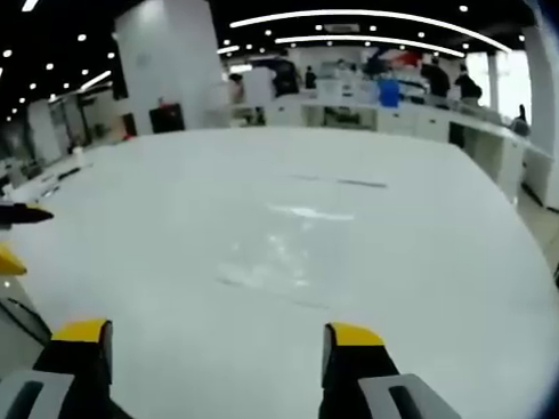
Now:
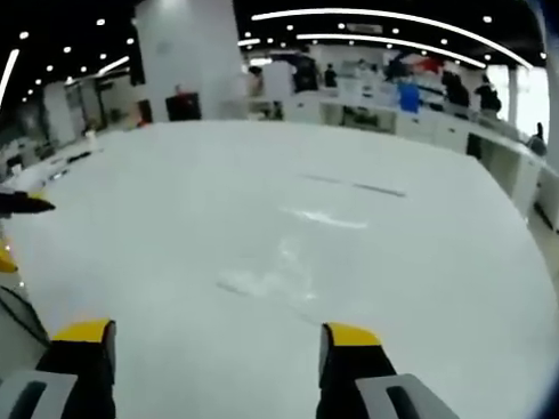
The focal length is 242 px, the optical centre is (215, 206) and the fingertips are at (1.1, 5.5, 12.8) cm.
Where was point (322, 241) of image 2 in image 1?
[309, 234]
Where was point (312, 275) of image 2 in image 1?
[302, 266]
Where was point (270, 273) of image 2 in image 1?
[262, 266]
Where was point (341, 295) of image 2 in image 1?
[331, 282]
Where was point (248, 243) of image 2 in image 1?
[239, 241]
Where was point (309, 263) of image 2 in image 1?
[299, 255]
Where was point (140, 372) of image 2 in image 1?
[140, 369]
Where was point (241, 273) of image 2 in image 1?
[234, 269]
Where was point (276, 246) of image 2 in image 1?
[265, 241]
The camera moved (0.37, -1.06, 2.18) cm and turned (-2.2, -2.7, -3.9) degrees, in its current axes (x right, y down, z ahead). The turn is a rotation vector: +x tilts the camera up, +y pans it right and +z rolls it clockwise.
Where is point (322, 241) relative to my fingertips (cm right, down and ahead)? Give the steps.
Match in image 1: (309, 234)
Lens distortion: small
Without the rotation = (309, 234) rotated by (2.2, 2.7, 3.9) degrees = (320, 232)
Parallax in y = 232 - 241 = -9 px, too small to triangulate
Depth: about 33.9 cm
Right of the camera: about 16.2 cm
Down from the camera: about 5.3 cm
Offset = (right, down, depth) - fingertips = (16.2, 5.3, 33.9) - (1.1, 5.5, 12.8) = (15.1, -0.2, 21.1) cm
Between the fingers? no
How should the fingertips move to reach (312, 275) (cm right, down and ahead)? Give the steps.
Match in image 1: (302, 266)
Lens distortion: too large to triangulate
Depth: about 28.5 cm
Right of the camera: about 12.4 cm
Down from the camera: about 8.9 cm
Offset = (right, down, depth) - fingertips = (12.4, 8.9, 28.5) - (1.1, 5.5, 12.8) = (11.3, 3.4, 15.7) cm
Between the fingers? no
